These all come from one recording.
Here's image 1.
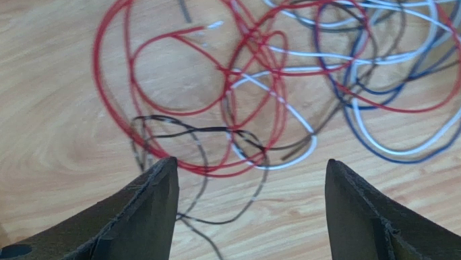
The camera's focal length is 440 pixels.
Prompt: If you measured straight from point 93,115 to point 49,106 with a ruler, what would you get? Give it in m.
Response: 0.027

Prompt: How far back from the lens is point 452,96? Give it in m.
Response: 0.278

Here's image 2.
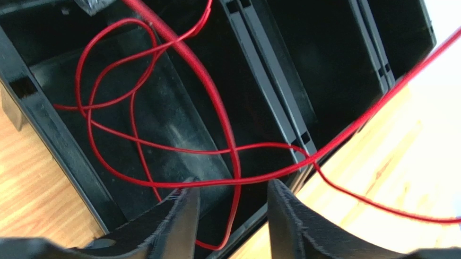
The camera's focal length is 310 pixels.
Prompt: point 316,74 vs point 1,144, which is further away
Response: point 316,74

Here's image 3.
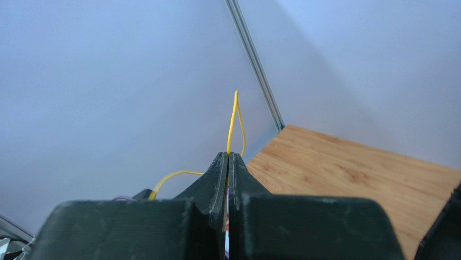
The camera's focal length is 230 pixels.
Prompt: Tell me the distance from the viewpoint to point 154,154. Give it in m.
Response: 0.887

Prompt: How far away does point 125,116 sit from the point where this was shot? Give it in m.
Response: 0.799

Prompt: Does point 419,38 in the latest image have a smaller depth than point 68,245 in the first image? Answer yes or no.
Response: no

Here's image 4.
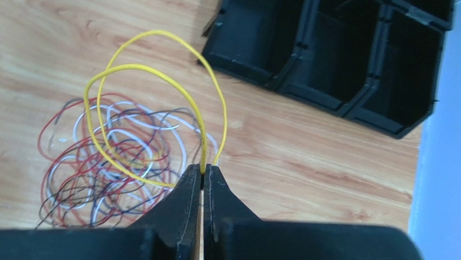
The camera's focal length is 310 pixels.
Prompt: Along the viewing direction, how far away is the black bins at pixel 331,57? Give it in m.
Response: 0.537

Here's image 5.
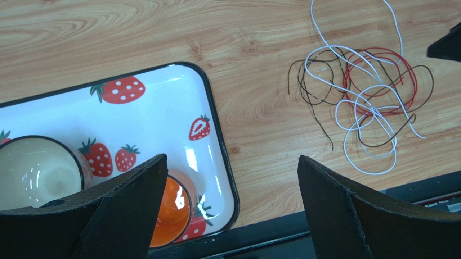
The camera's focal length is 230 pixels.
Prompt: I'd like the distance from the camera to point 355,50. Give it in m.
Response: 0.386

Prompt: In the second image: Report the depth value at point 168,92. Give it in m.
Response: 0.227

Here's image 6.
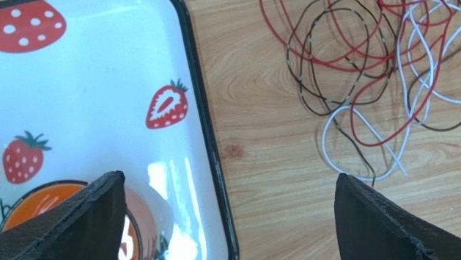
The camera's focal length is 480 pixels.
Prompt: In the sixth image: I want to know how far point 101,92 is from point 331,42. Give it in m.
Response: 0.190

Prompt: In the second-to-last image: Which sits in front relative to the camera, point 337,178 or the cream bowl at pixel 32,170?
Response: point 337,178

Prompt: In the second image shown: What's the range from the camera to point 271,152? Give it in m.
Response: 0.200

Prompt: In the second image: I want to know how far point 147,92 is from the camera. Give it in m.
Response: 0.218

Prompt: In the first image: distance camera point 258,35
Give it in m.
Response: 0.266

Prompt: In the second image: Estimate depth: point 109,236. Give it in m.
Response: 0.077

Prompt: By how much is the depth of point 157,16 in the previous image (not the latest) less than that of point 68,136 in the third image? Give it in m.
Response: 0.339

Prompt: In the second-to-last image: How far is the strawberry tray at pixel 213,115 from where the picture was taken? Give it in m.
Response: 0.354

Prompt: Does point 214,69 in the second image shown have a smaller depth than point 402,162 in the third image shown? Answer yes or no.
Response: yes

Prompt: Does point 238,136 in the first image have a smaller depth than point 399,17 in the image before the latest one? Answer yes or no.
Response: yes

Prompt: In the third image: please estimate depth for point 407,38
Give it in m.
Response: 0.553

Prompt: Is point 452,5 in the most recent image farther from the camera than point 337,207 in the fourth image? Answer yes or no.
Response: no

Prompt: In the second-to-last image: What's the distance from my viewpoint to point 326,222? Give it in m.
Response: 0.103

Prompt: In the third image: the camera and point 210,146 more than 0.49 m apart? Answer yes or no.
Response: yes

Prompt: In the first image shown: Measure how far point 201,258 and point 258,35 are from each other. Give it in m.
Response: 0.161

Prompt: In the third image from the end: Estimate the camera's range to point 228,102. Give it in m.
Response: 0.466

